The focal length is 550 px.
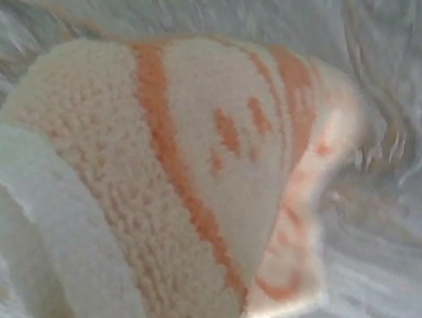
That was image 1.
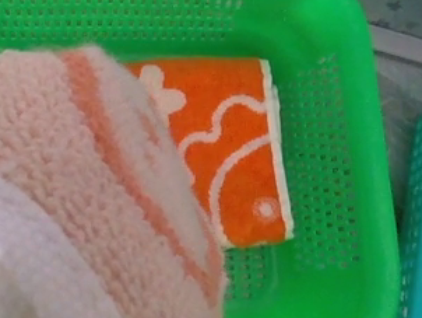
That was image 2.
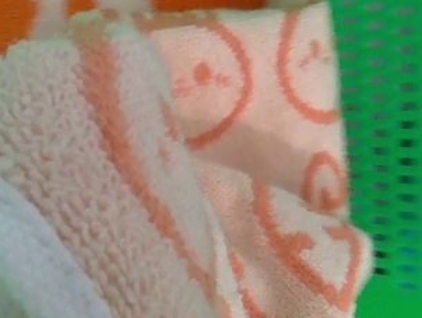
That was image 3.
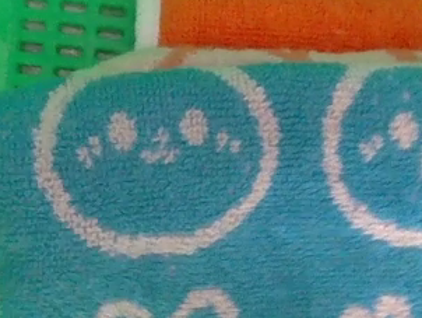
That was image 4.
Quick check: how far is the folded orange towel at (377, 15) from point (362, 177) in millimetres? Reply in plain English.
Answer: Measured in 3D, the distance from the folded orange towel at (377, 15) to point (362, 177) is 55 millimeters.
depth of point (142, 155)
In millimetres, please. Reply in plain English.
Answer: As far as I can tell, point (142, 155) is 118 millimeters from the camera.
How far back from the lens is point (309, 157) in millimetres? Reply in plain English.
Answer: The distance from the camera to point (309, 157) is 126 millimeters.
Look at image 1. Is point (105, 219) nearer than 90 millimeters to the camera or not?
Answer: Yes
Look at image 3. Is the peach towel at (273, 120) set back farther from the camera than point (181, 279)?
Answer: Yes
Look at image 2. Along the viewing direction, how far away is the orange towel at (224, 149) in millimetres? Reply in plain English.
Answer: Looking through the camera, the orange towel at (224, 149) is about 380 millimeters away.
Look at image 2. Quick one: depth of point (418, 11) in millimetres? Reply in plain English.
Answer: Point (418, 11) appears at a camera distance of 448 millimeters.
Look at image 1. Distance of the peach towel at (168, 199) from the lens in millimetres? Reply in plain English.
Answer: Looking through the camera, the peach towel at (168, 199) is about 67 millimeters away.
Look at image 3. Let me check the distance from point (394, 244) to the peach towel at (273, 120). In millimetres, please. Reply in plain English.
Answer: The actual distance between point (394, 244) and the peach towel at (273, 120) is close to 85 millimeters.
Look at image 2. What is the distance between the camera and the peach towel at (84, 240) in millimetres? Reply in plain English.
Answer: The peach towel at (84, 240) lies at roughly 60 millimeters from the camera.
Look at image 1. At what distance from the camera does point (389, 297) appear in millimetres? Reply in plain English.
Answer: The picture puts point (389, 297) at a depth of 314 millimeters.
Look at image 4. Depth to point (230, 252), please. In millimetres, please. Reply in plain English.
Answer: From where the picture was taken, point (230, 252) is about 127 millimeters away.
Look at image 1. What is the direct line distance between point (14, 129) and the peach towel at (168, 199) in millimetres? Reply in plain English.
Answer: Between point (14, 129) and the peach towel at (168, 199), the distance is 20 millimeters.
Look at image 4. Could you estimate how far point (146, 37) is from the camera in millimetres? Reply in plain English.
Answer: The z-distance from the camera to point (146, 37) is 143 millimeters.
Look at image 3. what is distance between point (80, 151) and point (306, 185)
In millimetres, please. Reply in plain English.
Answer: Between point (80, 151) and point (306, 185), the distance is 134 millimeters.
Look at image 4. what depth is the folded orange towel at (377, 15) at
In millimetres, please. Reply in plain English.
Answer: Seen from the camera, the folded orange towel at (377, 15) lies at a depth of 159 millimeters.
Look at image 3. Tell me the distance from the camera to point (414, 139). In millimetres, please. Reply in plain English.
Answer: The distance from the camera to point (414, 139) is 218 millimeters.
